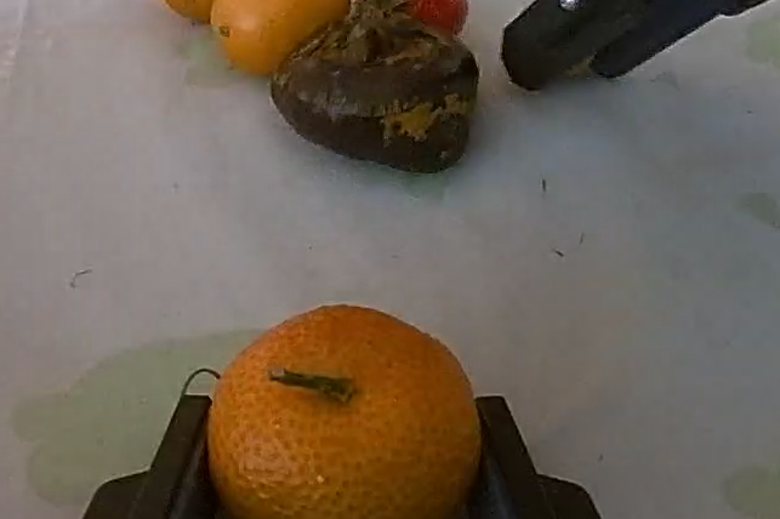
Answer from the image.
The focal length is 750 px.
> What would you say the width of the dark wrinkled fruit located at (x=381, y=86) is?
Measured across, the dark wrinkled fruit located at (x=381, y=86) comes to 4.5 centimeters.
